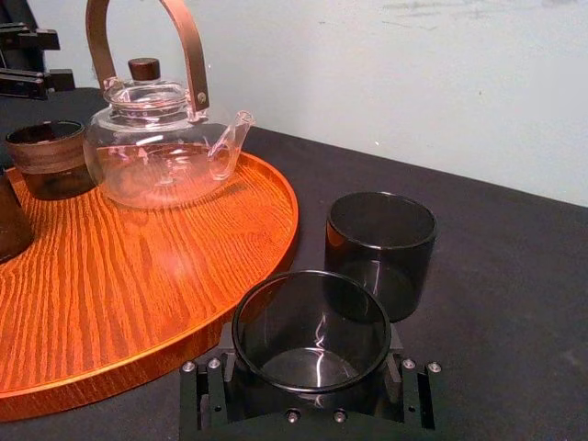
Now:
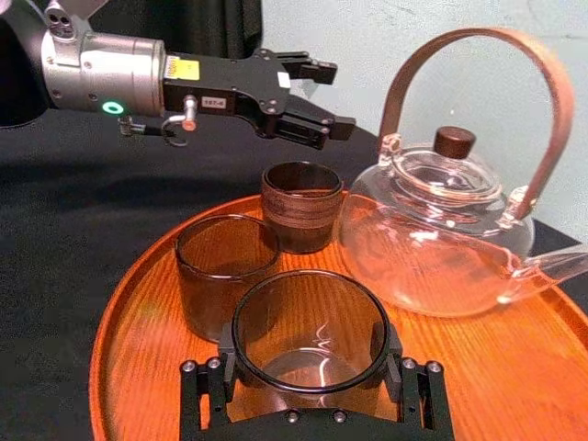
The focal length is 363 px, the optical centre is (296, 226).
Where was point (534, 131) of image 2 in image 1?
[262, 65]
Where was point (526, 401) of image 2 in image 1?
[233, 235]
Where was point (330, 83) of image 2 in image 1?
[58, 47]
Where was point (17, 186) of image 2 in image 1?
out of view
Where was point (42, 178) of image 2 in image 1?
out of view
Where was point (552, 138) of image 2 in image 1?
[184, 43]
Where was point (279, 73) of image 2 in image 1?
out of view
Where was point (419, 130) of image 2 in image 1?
hidden
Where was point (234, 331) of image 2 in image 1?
on the gripper
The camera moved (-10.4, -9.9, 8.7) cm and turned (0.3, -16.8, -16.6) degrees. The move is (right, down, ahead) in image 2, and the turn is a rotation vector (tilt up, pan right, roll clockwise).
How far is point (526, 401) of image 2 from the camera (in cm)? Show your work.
Same point in image 1: (233, 235)
Lens distortion: small
Corrected for the turn = (233, 235) rotated by (-0.3, 16.8, 16.6) degrees = (339, 234)
Disparity in x = 339 − 526 = -187 px
Pixels from centre = 339 − 296 = 43 px
Depth = (focal length × move right − pixels from centre × move ahead) / disparity = (363 × (-10.4) − 43 × 8.7) / (-187) = (-3775.2 − 374.1) / (-187) = -4149.3 / (-187) = 22.2 cm
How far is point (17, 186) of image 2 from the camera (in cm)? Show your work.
Same point in image 1: out of view, so can't triangulate
Depth ≈ 39.0 cm
